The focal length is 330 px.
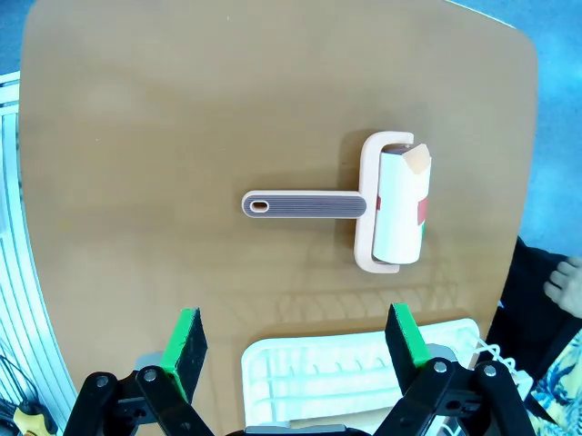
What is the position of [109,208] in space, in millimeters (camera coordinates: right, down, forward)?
(-174, -14, 286)

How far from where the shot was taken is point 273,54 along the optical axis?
0.266m

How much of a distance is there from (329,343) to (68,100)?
1.230 ft

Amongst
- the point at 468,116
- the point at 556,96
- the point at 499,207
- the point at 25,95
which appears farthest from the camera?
the point at 556,96

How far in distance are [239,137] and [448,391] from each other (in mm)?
256

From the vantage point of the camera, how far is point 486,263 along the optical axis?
0.365 meters

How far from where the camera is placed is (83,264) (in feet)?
0.977

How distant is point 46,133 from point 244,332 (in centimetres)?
29.6

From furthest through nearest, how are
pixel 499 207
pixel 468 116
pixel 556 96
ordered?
1. pixel 556 96
2. pixel 499 207
3. pixel 468 116

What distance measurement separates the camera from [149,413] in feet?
0.288

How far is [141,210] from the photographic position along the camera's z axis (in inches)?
11.47

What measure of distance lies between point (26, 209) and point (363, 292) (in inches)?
14.96

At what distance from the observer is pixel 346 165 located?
30.6 cm

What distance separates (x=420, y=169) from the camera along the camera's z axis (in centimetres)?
27.0

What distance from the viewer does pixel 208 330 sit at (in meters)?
0.339

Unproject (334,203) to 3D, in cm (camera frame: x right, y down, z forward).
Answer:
(3.9, -1.7, 29.3)

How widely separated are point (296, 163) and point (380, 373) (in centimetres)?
28.9

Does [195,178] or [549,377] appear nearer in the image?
[195,178]

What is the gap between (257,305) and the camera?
33.8 cm

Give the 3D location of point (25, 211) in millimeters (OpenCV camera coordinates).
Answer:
(-283, -13, 272)

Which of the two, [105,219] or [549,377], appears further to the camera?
[549,377]

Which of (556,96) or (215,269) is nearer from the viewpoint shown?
(215,269)

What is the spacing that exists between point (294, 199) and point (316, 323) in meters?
0.150
